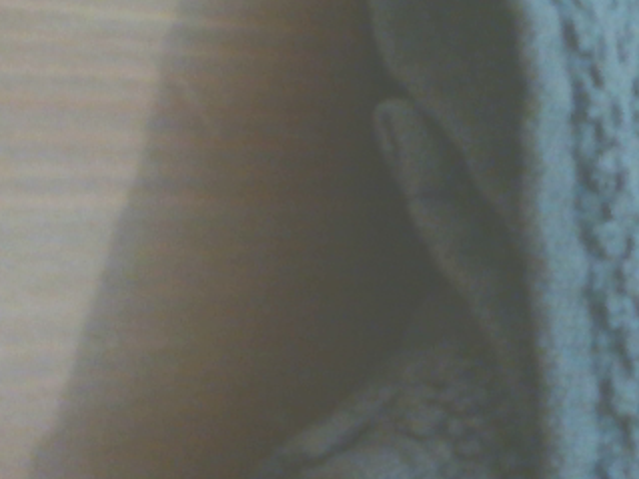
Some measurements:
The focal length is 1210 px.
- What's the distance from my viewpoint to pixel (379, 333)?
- I'd estimate 15.2 cm.
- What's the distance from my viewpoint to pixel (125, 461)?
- I'd estimate 12.5 cm.
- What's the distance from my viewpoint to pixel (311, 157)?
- I'd estimate 14.4 cm.
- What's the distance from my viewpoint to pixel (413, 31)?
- I'd estimate 13.9 cm.
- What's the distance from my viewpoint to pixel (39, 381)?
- I'd estimate 11.7 cm.
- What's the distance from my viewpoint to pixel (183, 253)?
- I'd estimate 13.0 cm.
